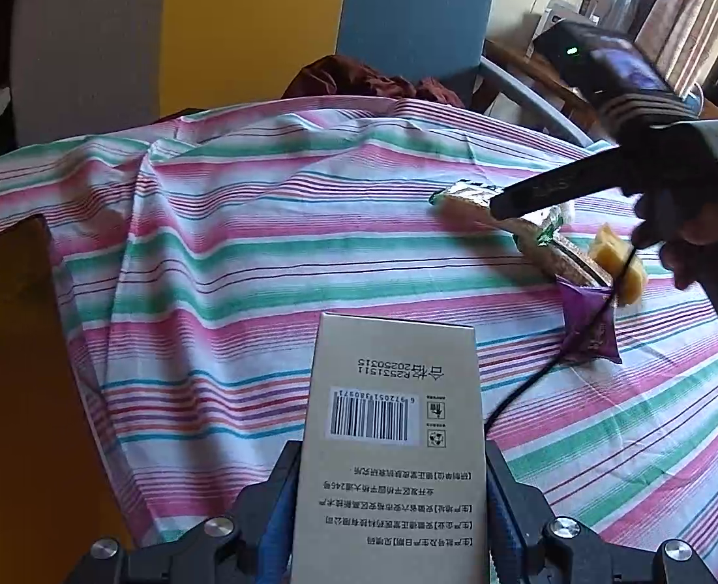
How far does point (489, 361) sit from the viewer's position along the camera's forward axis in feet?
0.79

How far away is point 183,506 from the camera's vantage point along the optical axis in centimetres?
15.1

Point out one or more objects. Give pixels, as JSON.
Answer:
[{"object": "yellow bin", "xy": [1, 383]}]

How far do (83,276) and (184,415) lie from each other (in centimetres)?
13.4

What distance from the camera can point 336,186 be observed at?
332 mm

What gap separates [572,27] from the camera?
0.17 metres

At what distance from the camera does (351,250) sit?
283 millimetres

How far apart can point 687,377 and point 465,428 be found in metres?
0.32

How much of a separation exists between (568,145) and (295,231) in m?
0.50

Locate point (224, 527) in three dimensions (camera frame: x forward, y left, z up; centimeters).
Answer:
(7.1, 3.0, -4.9)

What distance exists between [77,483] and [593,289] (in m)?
0.36

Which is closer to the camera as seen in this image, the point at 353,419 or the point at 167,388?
the point at 353,419

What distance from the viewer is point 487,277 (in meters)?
0.30

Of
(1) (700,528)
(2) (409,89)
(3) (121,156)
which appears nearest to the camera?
(1) (700,528)

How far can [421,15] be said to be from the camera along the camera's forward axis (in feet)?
2.49

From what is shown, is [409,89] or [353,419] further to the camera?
[409,89]

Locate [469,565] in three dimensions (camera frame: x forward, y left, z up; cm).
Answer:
(7.8, -2.6, -6.6)

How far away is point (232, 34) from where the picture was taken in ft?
2.23
